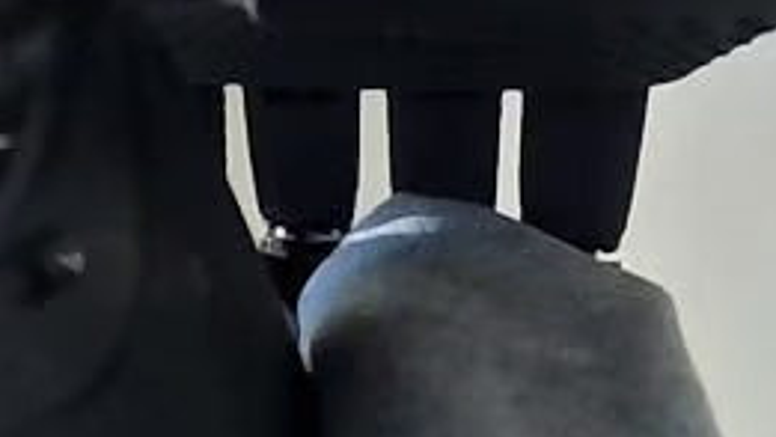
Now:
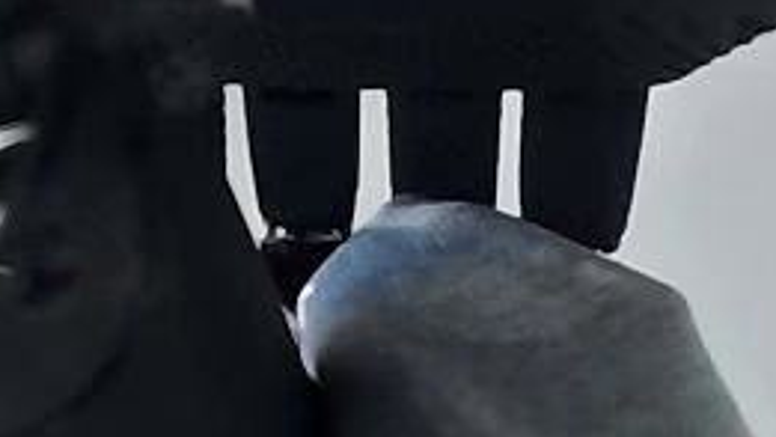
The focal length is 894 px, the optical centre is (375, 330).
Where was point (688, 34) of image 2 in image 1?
on the gripper
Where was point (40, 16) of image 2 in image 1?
on the gripper
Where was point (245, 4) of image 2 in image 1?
on the gripper
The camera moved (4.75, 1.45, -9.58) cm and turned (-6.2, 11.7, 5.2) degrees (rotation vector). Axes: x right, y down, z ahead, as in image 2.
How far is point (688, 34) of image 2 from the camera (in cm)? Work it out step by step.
In image 1: it moves with the camera, so can't triangulate
Depth ≈ 6.7 cm
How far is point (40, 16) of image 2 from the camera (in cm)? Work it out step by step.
In image 1: it moves with the camera, so can't triangulate
Depth ≈ 5.1 cm
